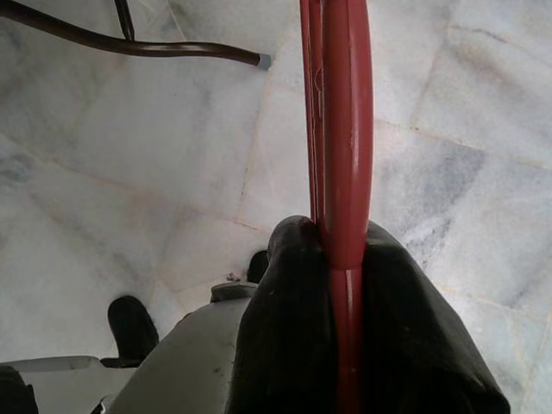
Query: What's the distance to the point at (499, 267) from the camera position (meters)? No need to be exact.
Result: Depth: 0.62 m.
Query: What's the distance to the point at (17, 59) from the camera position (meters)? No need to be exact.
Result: Depth: 0.65 m.
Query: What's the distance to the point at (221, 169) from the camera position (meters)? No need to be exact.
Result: Depth: 0.63 m.
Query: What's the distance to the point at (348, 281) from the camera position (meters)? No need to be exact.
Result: Depth: 0.07 m.
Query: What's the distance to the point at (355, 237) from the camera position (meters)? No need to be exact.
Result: Depth: 0.07 m.
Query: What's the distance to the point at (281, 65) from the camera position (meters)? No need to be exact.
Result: Depth: 0.63 m.
